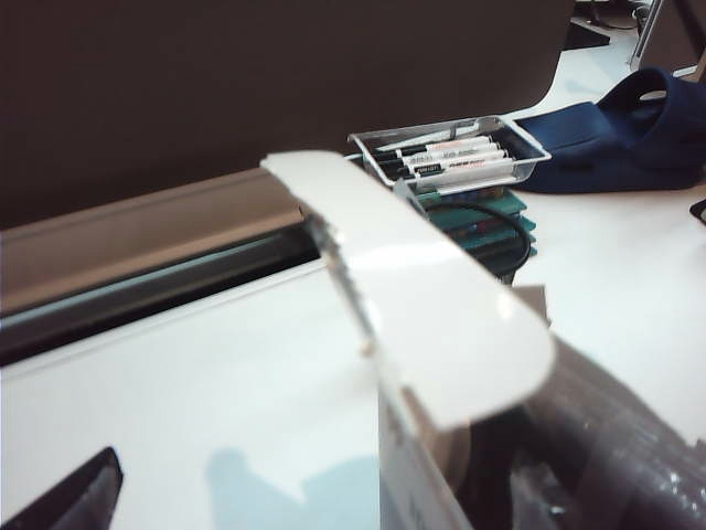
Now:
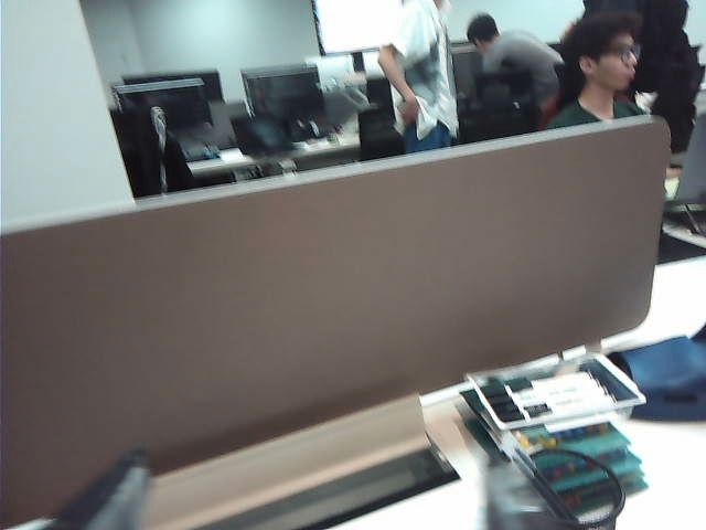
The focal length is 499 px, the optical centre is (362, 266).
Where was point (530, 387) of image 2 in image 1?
[423, 150]
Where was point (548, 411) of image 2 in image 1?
[442, 171]
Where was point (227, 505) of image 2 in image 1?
[37, 289]
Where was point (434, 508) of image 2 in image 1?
[306, 281]
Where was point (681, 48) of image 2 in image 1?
out of view
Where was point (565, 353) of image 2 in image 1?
[459, 130]
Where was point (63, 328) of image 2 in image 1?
out of view
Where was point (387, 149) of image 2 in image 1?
out of view
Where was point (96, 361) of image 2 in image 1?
out of view
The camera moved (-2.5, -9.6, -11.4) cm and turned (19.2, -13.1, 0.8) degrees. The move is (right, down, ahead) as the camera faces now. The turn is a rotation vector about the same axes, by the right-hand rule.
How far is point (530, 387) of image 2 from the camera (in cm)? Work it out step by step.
Same point in image 1: (423, 150)
Lens distortion: small
Corrected for the turn = (423, 150) rotated by (-19.2, 13.1, -0.8) degrees = (542, 317)
Parallax in y = 317 - 387 = -70 px
Pixels from centre = 317 - 266 = 51 px
Depth = (focal length · move down - pixels from centre · move ahead) / parallax = (499 · (-9.6) - 51 · (-11.4)) / (-70) = (-4790.4 - (-581.4)) / (-70) = -4209 / (-70) = 60.1 cm
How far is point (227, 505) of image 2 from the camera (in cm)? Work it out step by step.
Same point in image 1: (37, 289)
Lens distortion: small
Corrected for the turn = (37, 289) rotated by (-19.2, 13.1, -0.8) degrees = (166, 457)
Parallax in x = 166 - 227 = -61 px
Pixels from centre = 166 - 362 = -196 px
Depth = (focal length · move right - pixels from centre · move ahead) / parallax = (499 · (-2.5) - (-196) · (-11.4)) / (-61) = (-1247.5 - 2234.4) / (-61) = -3481.9 / (-61) = 57.1 cm
